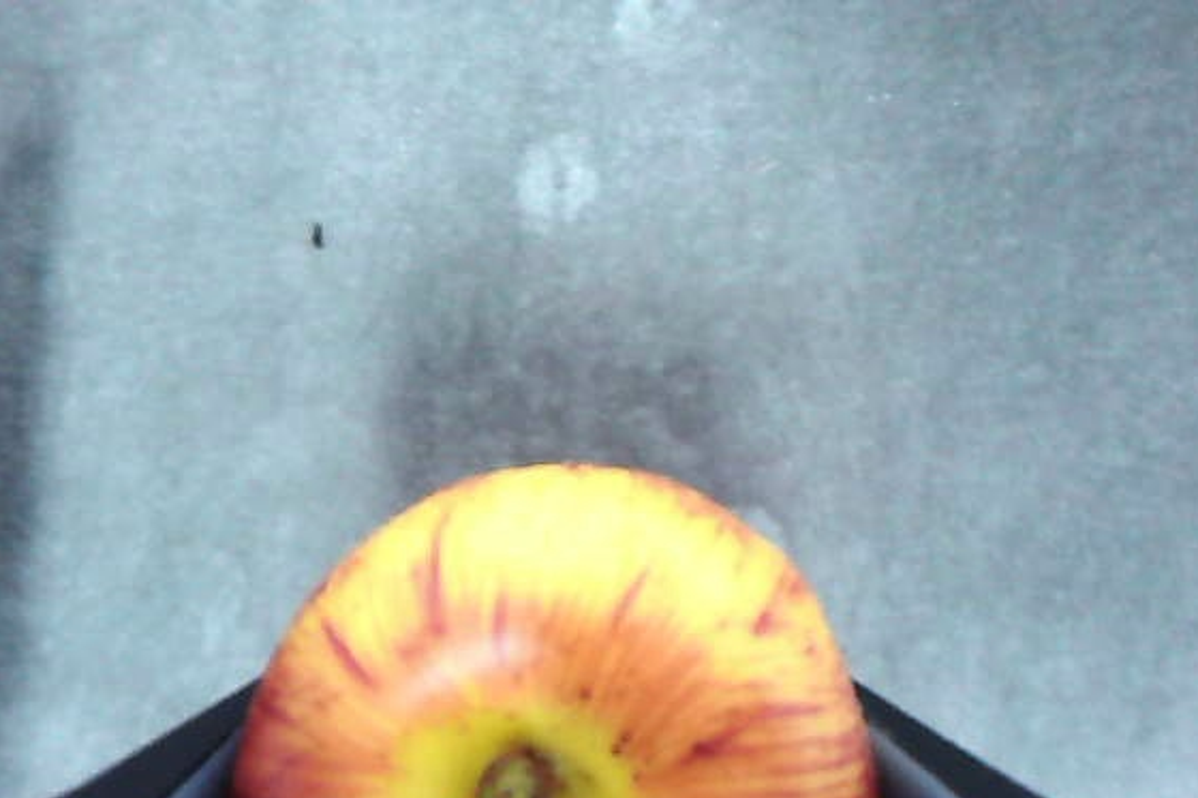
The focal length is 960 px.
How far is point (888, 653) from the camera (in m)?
0.156
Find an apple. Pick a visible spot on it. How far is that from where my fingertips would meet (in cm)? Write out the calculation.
Where the fingertips would meet: pixel (559, 696), depth ≈ 13.4 cm
Apple: pixel (559, 715), depth ≈ 9.0 cm
Ahead = object depth - fingertip depth = 9.0 - 13.4 = -4.4 cm
Right of the fingertips ≈ 0.0 cm
Down from the fingertips ≈ -0.7 cm
Straight-line distance = sqrt(ahead^2 + right^2 + down^2) = sqrt((-4.4)^2 + 0.0^2 + (-0.7)^2) = 4.5 cm
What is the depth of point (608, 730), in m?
0.090
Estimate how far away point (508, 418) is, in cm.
16.1
